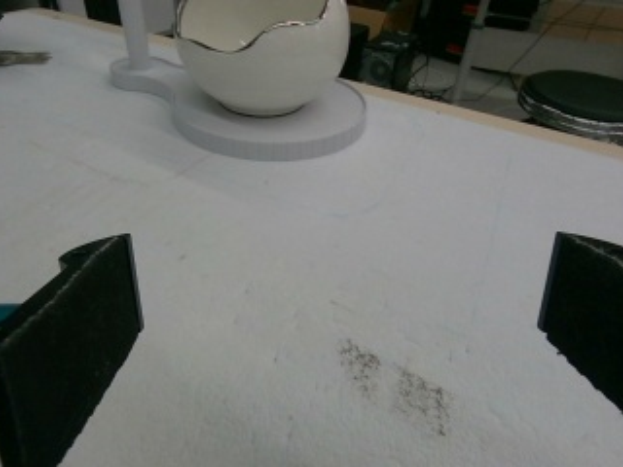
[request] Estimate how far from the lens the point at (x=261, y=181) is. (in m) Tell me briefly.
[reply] 0.291 meters or so.
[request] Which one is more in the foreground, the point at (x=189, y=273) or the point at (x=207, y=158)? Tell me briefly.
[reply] Looks like the point at (x=189, y=273).
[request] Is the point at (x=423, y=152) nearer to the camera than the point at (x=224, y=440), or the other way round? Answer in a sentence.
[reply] The point at (x=224, y=440) is closer to the camera.
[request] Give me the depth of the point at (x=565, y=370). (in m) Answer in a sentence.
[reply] It's roughly 0.194 meters from the lens.
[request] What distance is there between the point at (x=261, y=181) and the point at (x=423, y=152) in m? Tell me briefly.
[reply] Roughly 0.137 meters.
